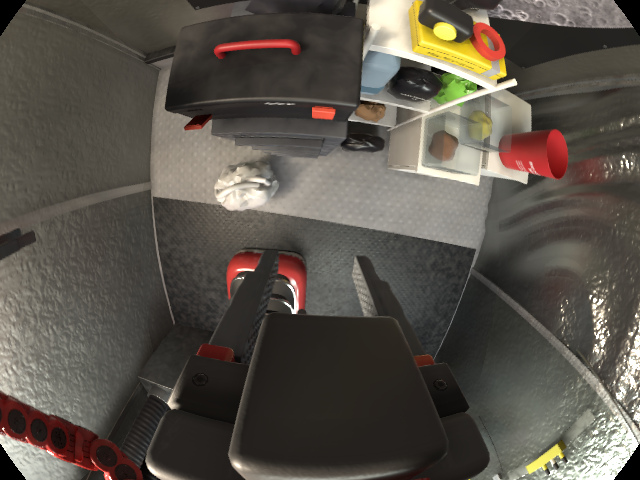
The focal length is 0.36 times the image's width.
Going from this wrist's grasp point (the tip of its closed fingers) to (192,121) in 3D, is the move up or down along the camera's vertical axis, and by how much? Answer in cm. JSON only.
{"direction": "up", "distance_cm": 22.5}

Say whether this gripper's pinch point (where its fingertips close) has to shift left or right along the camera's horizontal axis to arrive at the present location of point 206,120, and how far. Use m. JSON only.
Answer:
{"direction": "left", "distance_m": 0.194}

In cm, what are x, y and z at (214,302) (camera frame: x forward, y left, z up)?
(147.0, 75.2, -44.6)

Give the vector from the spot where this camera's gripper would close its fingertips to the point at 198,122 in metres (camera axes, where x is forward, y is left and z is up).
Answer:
(0.150, 0.205, 0.218)

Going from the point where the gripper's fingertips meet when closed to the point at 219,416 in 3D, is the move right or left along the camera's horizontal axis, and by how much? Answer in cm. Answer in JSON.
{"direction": "left", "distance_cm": 2.1}

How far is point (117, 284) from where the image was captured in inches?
36.38

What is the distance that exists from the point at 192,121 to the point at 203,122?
28mm

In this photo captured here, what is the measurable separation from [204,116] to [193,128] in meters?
0.039

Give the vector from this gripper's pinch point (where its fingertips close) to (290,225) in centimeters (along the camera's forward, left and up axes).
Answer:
(114.5, 16.8, 10.1)

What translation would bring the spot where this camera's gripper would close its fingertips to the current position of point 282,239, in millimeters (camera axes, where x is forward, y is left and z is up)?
(1170, 219, 20)

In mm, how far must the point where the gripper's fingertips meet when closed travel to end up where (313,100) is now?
252

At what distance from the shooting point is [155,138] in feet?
3.617

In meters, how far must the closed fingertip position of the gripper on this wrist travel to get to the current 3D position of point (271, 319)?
0.122

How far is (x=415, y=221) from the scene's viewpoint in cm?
132.8

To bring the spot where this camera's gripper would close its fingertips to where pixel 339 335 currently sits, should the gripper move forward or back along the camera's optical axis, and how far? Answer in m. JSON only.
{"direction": "back", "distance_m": 0.125}

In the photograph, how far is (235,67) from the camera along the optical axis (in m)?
0.265

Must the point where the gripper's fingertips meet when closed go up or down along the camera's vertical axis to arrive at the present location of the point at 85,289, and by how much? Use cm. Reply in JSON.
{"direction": "down", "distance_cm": 22.3}

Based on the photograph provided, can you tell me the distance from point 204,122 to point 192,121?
0.028 metres

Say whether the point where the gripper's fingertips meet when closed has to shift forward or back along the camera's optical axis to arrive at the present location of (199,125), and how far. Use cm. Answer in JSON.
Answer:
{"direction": "forward", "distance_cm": 14.3}

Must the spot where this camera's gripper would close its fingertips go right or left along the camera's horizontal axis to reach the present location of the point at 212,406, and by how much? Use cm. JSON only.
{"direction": "left", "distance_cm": 2.3}
